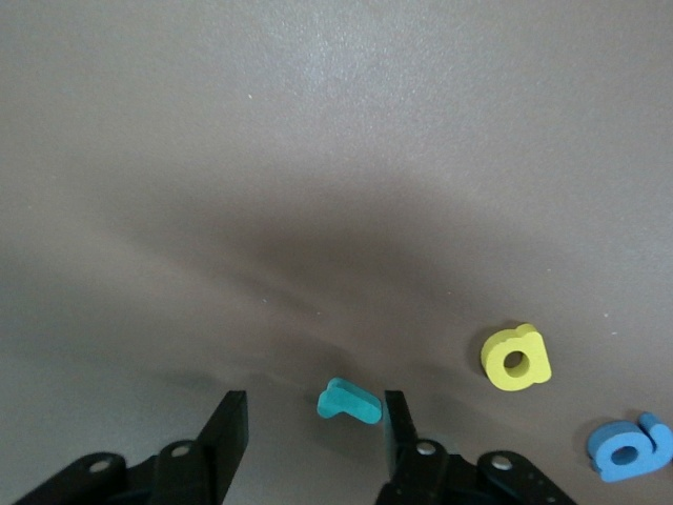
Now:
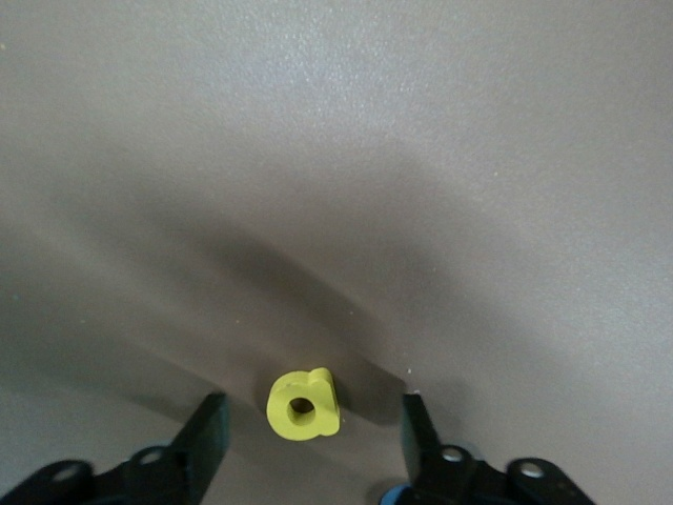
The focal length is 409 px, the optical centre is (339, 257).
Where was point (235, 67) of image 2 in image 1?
[434, 70]
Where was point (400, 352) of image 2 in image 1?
[597, 298]
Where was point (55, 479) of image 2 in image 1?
on the gripper
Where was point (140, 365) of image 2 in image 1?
[366, 344]
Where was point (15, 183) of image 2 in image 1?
[258, 203]
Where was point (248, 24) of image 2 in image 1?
[444, 32]
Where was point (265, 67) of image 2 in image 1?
[460, 65]
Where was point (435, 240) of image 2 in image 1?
[623, 189]
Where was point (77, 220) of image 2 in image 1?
[309, 225]
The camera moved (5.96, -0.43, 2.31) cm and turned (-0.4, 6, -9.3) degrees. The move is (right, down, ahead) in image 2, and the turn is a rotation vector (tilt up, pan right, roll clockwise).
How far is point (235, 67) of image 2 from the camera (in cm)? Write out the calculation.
Same point in image 1: (434, 70)
Lens distortion: small
Without the rotation = (434, 70) rotated by (0.4, -6, 9.3) degrees = (419, 85)
Shift in x = 419 − 235 = 184 px
Pixels from centre = 419 − 339 = 80 px
Depth = (focal length × move right − pixels from centre × move ahead) / shift = (409 × 5.96 − 80 × 2.31) / 184 = (2437.64 − 184.8) / 184 = 2252.84 / 184 = 12.2 cm
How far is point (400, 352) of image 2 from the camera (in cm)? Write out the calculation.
Same point in image 1: (597, 298)
Lens distortion: small
Without the rotation = (597, 298) rotated by (0.4, -6, 9.3) degrees = (532, 328)
Shift in x = 532 − 400 = 132 px
Pixels from centre = 532 − 339 = 193 px
Depth = (focal length × move right − pixels from centre × move ahead) / shift = (409 × 5.96 − 193 × 2.31) / 132 = (2437.64 − 445.83) / 132 = 1991.81 / 132 = 15.1 cm
